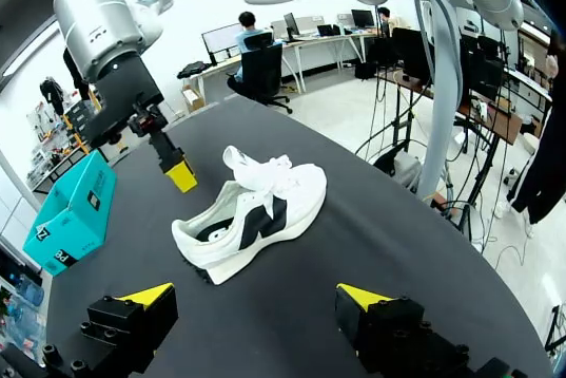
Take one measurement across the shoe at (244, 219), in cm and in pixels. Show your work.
Actual span ≈ 23.2 cm
Endpoints: (206, 271), (288, 161)
Span in the image = √((288 - 206)² + (271 - 161)²) = 137 px
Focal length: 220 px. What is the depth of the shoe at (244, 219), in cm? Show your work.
Distance from the camera = focal length · actual span / span in the image = 220 · 23.2 / 137 = 37.3 cm
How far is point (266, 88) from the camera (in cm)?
231.0
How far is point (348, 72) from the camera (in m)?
3.303
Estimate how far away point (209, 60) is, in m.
2.696
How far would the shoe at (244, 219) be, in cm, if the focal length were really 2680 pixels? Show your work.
Distance from the camera = focal length · actual span / span in the image = 2680 · 23.2 / 137 = 453.8 cm
